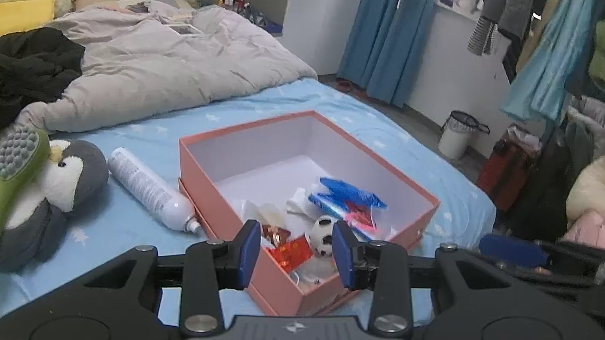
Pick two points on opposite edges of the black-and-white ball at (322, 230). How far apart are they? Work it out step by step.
Actual span ≈ 6.6 cm
Endpoints: (319, 256), (324, 214)
Apparent span = √((324 − 319)² + (256 − 214)²) = 42 px
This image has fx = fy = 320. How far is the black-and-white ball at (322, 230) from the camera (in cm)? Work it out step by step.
Depth = focal length × actual span ÷ apparent span = 320 × 6.6 ÷ 42 = 50.3 cm
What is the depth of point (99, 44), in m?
0.89
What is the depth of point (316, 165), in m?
0.72
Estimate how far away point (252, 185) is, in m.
0.63
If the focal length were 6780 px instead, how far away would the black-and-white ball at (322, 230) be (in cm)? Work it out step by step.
Depth = focal length × actual span ÷ apparent span = 6780 × 6.6 ÷ 42 = 1065.4 cm
